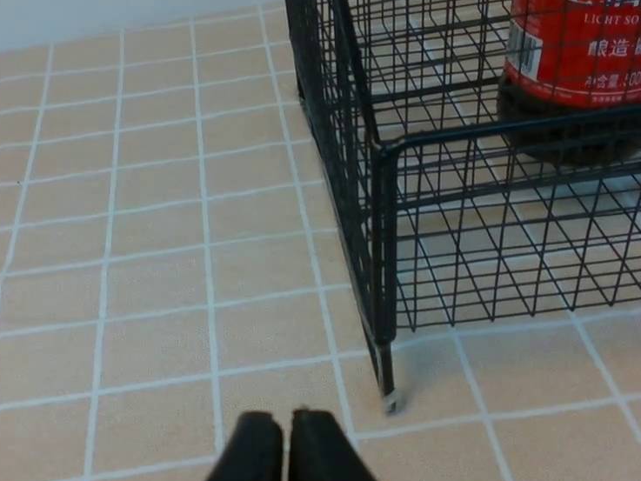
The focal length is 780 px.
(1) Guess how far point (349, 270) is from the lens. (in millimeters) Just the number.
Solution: 355
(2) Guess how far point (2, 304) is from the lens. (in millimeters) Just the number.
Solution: 352
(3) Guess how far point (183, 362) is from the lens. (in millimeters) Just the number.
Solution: 318
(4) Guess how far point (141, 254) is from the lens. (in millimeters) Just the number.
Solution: 374
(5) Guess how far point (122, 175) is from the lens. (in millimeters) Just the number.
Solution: 429
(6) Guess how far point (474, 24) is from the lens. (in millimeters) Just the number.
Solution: 507
